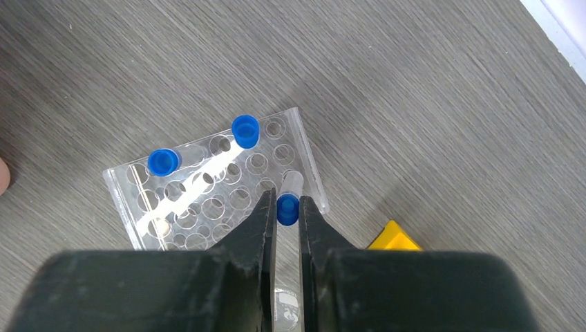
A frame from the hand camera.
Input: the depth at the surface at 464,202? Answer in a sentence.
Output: The distance between the camera and the surface at 464,202 comes out to 0.252 m.
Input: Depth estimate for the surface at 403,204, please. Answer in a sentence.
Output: In camera coordinates, the surface at 403,204 has a depth of 0.247 m.
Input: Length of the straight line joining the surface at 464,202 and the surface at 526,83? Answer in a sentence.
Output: The estimated distance from the surface at 526,83 to the surface at 464,202 is 0.111 m.
